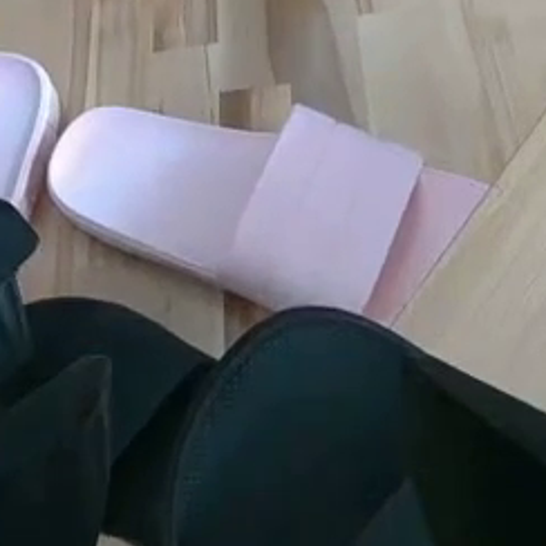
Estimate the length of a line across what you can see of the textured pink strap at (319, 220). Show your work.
True size ≈ 6.9 cm
Edge pixels: (253, 193), (390, 249)
Size in the image = sqrt((390 - 253)^2 + (249 - 193)^2) = 148 px
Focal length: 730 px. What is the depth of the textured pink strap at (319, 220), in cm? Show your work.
Distance from the camera = focal length * true size / size in the image = 730 * 6.9 / 148 = 34.0 cm
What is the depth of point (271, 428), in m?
0.19
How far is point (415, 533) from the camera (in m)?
0.17
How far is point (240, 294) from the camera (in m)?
0.37
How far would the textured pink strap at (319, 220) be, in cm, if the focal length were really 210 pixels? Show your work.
Distance from the camera = focal length * true size / size in the image = 210 * 6.9 / 148 = 9.8 cm
